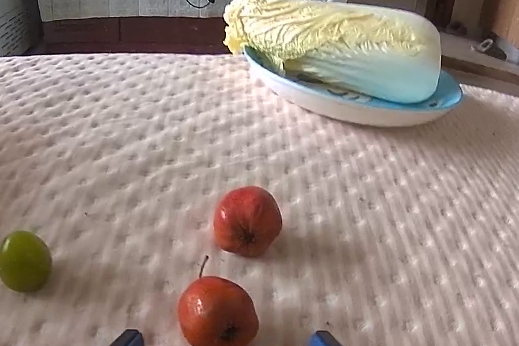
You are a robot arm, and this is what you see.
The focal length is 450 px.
In this image, which is closer: the blue-rimmed plate or the red fruit located at [247, 223]?

the red fruit

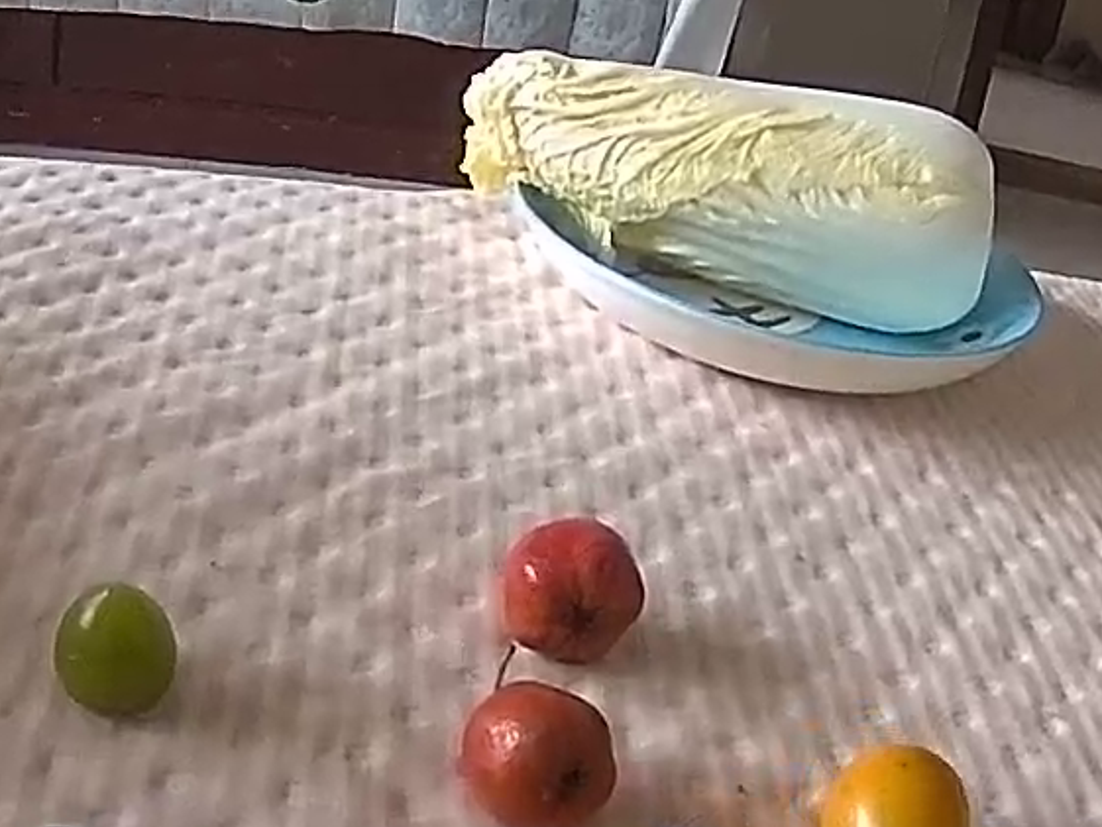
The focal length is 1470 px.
In this image, which is closer: the red fruit located at [539, 765] or the blue-rimmed plate?

the red fruit

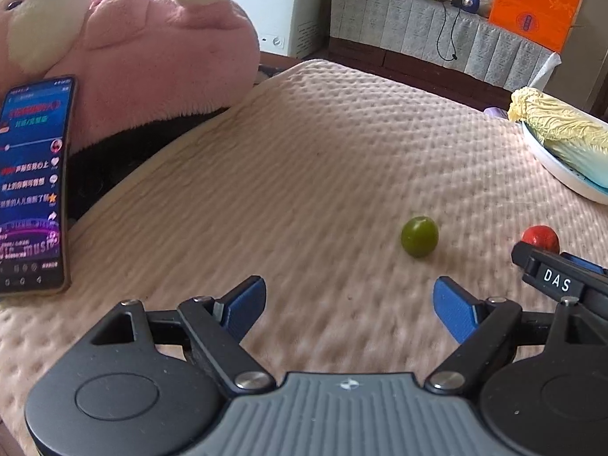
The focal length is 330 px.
In this image, which is closer: the small green fruit located at [419, 235] or the box?

the small green fruit

